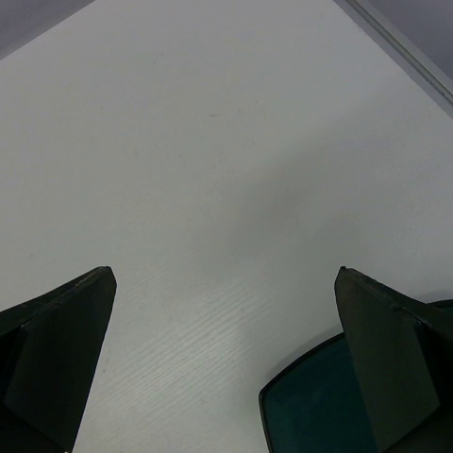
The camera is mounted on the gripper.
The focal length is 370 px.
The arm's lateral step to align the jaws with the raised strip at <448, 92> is 21.7 cm right.
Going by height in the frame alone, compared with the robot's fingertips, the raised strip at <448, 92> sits higher.
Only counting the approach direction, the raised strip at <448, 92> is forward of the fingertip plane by 25.0 cm.
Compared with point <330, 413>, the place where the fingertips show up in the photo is higher.
